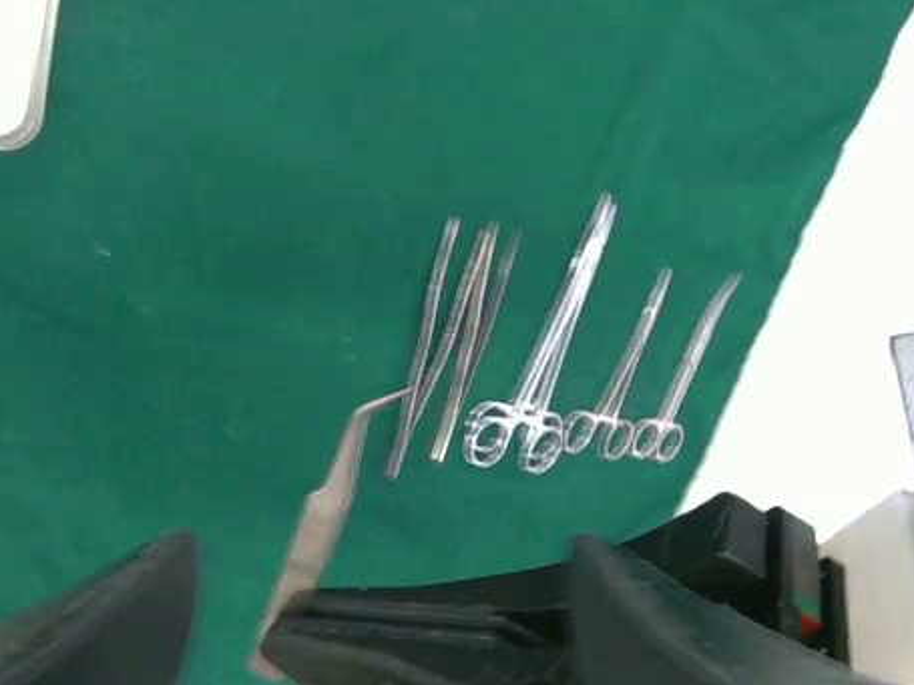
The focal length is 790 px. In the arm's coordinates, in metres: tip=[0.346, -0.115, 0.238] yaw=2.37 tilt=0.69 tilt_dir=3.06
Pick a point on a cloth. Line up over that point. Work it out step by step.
Cloth: pixel (91, 340)
Where the gripper would land: (111, 285)
Gap right in the image ~ -0.012 m
Gap up in the image ~ -0.021 m
Image right, in the arm's axes = (cos(yaw), sin(yaw)) = (cos(2.37), sin(2.37)) = (-0.717, 0.697)
Image up, in the arm's axes = (-sin(yaw), cos(yaw)) = (-0.697, -0.717)
Move = gap right * image right + gap up * image up = -0.012 * (-0.717, 0.697) + (-0.021) * (-0.697, -0.717) = (0.023, 0.007) m
Goal = tip + move = (0.346, -0.115) + (0.023, 0.007) = (0.369, -0.108) m
Distance to move = sqrt(0.023**2 + 0.007**2) = 0.024 m
Lined up already (within 0.02 m)? 0.024 >= 0.02, so no
